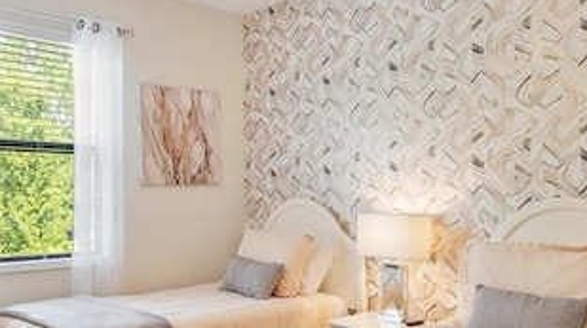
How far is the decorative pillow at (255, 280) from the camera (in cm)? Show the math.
Endpoints: (224, 272), (279, 283)
Actual span ≈ 33.5 cm
Apparent span = sqrt((279 - 224)^2 + (283 - 272)^2) = 56 px
Focal length ≈ 580 px
Depth = focal length * actual span / apparent span = 580 * 33.5 / 56 = 347.0 cm
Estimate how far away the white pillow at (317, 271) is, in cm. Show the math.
Endpoints: (327, 241), (309, 294)
Actual span ≈ 34.9 cm
Apparent span = sqrt((327 - 309)^2 + (294 - 241)^2) = 56 px
Depth = focal length * actual span / apparent span = 580 * 34.9 / 56 = 361.5 cm
